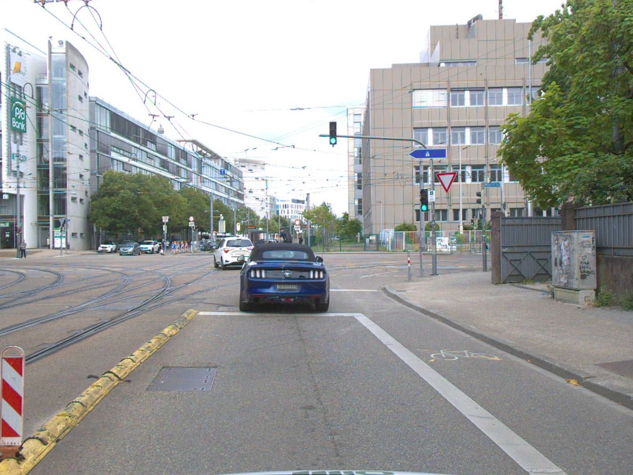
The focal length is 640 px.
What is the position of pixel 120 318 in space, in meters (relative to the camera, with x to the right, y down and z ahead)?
(-3.77, 1.49, 12.28)

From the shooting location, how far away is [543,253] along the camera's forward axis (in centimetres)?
1797

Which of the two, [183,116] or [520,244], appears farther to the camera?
[183,116]

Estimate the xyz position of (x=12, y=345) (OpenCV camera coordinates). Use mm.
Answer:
(-4427, 1501, 9273)

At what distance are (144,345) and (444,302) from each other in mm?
7626

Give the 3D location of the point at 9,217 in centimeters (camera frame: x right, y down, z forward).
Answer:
(-3732, -228, 7725)

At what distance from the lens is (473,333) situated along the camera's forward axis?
10.7 metres

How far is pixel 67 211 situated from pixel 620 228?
251 feet

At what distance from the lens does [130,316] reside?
1263 centimetres

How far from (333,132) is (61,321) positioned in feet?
46.2

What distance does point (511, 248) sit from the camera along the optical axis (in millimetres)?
17933

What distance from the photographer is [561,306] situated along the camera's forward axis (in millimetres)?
12203

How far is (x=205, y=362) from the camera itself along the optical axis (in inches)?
311

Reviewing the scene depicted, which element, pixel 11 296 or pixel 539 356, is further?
pixel 11 296

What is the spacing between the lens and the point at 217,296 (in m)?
16.6

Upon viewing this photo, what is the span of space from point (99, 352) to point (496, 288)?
11.1m

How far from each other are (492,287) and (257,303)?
741 cm

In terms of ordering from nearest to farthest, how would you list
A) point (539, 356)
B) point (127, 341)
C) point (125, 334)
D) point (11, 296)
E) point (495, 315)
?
point (539, 356) → point (127, 341) → point (125, 334) → point (495, 315) → point (11, 296)

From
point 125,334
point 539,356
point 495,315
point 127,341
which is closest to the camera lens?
point 539,356

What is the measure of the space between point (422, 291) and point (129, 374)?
1116 centimetres

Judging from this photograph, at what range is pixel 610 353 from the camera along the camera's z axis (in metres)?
7.94

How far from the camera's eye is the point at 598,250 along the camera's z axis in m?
12.5
